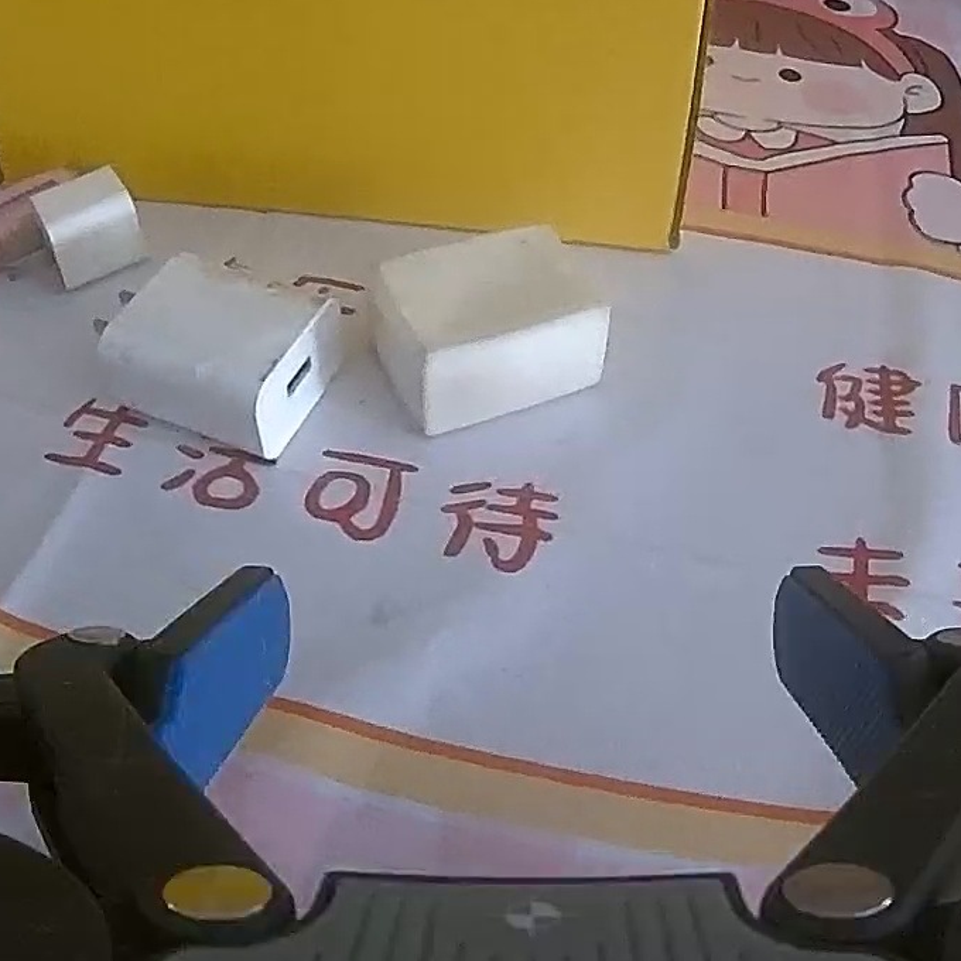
Which of the white block seen at column 492, row 325 or the yellow cardboard box seen at column 335, row 30 would throw a shadow covering more area if both stood equally far from a single light?
The yellow cardboard box.
If told to leave out the wider object, which of the yellow cardboard box seen at column 335, row 30 or the white block seen at column 492, row 325 would you keep?
The white block.
